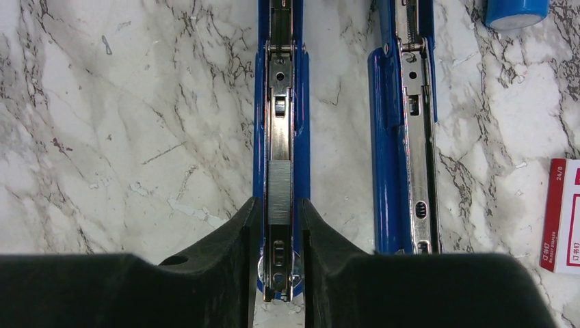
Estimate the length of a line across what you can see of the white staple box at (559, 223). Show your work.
Physical size ≈ 6.7 cm
Opposite edges: (559, 158), (559, 272)
Size in the image = 272 − 158 = 114 px
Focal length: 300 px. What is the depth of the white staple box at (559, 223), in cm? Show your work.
Distance = focal length × physical size / size in the image = 300 × 6.7 / 114 = 17.6 cm
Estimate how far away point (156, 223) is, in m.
0.19
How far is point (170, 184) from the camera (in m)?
0.19
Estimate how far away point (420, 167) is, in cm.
15.6
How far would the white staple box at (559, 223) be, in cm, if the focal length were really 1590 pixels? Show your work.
Distance = focal length × physical size / size in the image = 1590 × 6.7 / 114 = 93.4 cm
